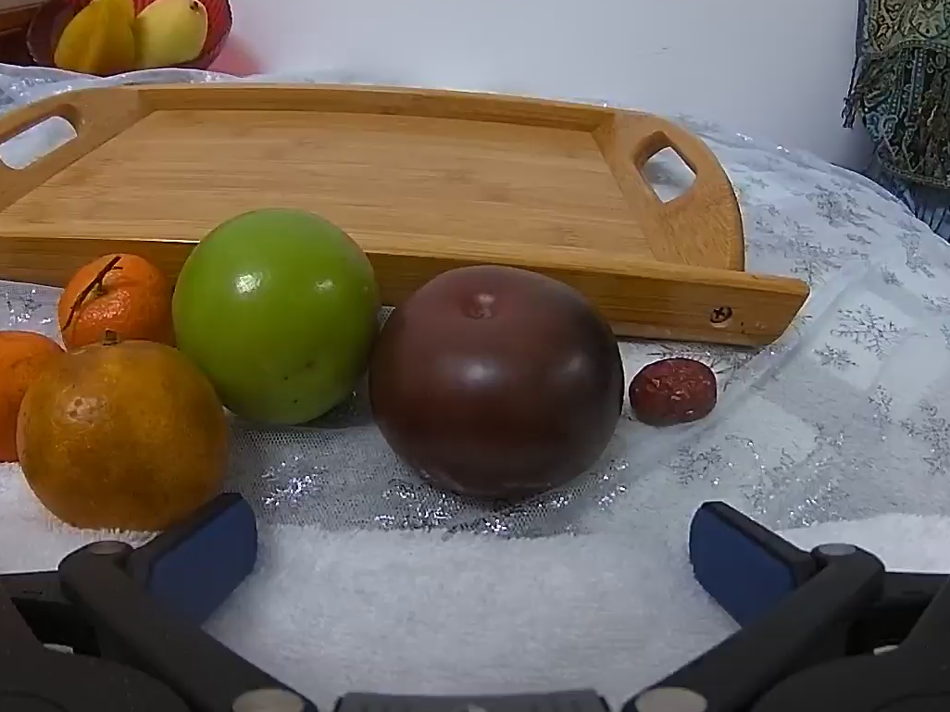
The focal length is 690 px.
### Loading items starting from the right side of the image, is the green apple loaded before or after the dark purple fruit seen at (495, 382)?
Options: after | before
after

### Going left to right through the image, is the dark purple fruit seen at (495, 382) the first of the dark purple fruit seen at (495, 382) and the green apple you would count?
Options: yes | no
no

